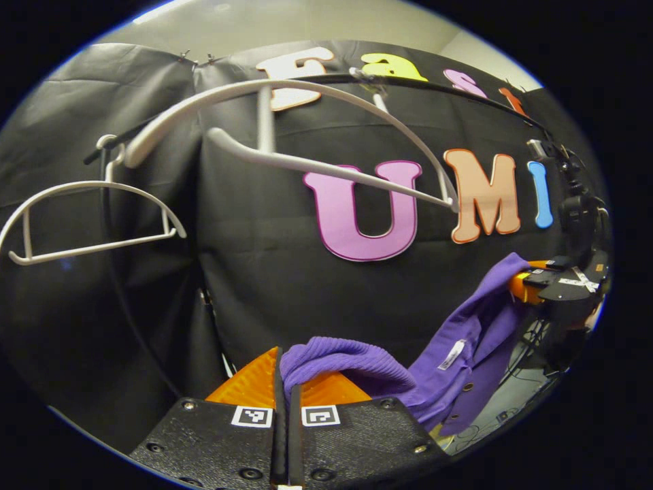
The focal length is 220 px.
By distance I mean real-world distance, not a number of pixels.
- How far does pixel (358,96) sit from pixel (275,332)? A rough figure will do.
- around 825 mm
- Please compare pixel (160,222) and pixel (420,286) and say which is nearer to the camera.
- pixel (160,222)
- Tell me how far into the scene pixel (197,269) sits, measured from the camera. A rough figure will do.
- around 509 mm
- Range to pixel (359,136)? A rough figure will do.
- around 514 mm
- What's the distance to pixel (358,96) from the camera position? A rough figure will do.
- around 495 mm
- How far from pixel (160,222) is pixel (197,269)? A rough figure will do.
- around 181 mm
